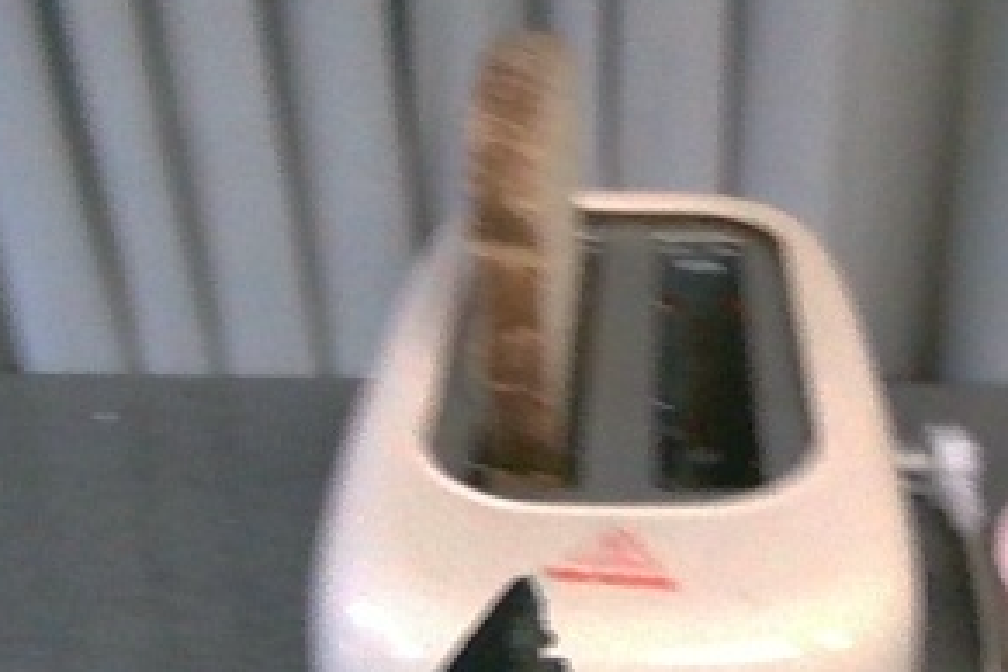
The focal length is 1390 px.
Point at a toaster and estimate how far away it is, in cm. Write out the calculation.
Location: (722, 555)
Endpoints: (310, 656), (919, 656)
Apparent span = 919 - 310 = 609 px
True span ≈ 11.7 cm
Depth = focal length * true span / apparent span = 1390 * 11.7 / 609 = 26.7 cm
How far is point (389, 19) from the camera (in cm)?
54.9
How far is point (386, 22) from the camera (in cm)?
54.5
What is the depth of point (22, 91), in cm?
55.7
